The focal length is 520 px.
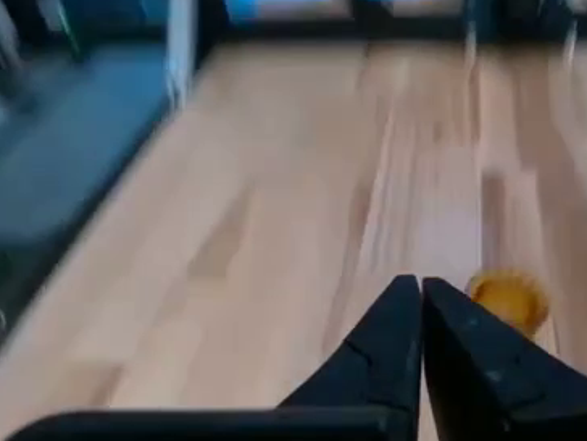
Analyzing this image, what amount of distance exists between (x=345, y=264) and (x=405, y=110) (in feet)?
0.667

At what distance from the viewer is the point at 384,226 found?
39.7 cm

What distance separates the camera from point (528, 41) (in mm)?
557

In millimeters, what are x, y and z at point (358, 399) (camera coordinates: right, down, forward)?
(8, 20, 59)

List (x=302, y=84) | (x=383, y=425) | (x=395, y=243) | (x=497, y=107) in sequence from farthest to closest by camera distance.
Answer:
(x=302, y=84), (x=497, y=107), (x=395, y=243), (x=383, y=425)

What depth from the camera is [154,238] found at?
0.441 meters

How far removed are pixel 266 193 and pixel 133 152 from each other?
162 mm

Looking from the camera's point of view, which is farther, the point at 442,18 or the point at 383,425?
the point at 442,18

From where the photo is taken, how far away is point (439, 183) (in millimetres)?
421

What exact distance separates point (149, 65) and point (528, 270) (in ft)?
1.728

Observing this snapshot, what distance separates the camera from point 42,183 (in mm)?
526

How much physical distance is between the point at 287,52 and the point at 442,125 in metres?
0.246

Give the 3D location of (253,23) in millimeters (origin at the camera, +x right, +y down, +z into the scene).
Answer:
(-48, -251, 672)

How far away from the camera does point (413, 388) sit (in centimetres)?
6.1

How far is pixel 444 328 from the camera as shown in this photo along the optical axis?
0.079 meters

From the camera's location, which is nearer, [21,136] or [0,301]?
[0,301]

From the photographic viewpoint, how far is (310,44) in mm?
647

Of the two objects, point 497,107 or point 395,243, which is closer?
point 395,243

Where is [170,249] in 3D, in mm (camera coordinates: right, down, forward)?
(-93, 22, 427)

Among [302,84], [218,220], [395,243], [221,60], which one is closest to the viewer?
[395,243]

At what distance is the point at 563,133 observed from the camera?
435 millimetres

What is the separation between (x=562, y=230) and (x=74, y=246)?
382 millimetres

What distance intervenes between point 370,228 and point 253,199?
0.108 metres
